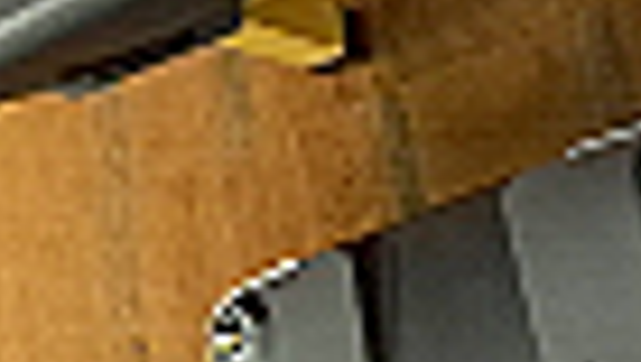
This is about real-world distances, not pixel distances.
The Euclidean distance from the spot at pixel column 246, row 78 to the spot at pixel column 41, row 32 measures 3.4 ft.
The Euclidean distance from the spot at pixel column 199, row 97 to the spot at pixel column 339, row 23 measures 1.3 ft.
The Euclidean distance from the spot at pixel column 459, row 171 to the spot at pixel column 32, row 171 measures 3.4 ft.
Measured from the camera, the spot at pixel column 41, row 32 is 1.2 ft away.
Along the camera's viewing axis, the spot at pixel column 32, row 171 is 6.0 ft out.
